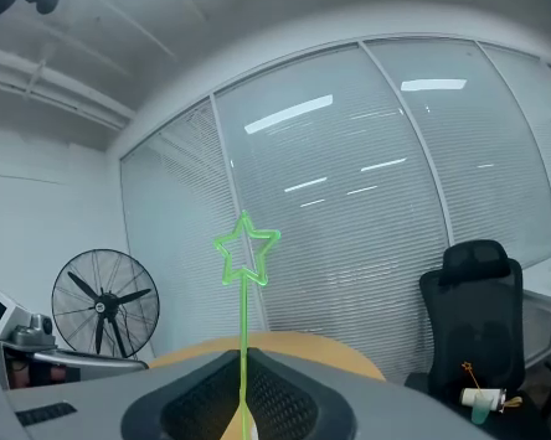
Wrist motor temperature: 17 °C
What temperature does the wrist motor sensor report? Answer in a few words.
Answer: 17 °C
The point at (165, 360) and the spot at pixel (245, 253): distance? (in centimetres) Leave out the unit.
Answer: 71.3
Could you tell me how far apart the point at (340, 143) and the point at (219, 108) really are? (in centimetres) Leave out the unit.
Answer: 85.8
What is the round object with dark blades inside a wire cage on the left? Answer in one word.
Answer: Fan
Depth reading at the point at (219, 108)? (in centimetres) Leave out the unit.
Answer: 124.8
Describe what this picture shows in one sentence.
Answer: A wide-angle view of an office-like room shows a green star-tipped stick in front of a gripper, with a caged fan on the left, a black mesh chair on the right and glass panels with blinds behind.
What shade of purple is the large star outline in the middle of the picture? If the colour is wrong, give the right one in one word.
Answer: Green
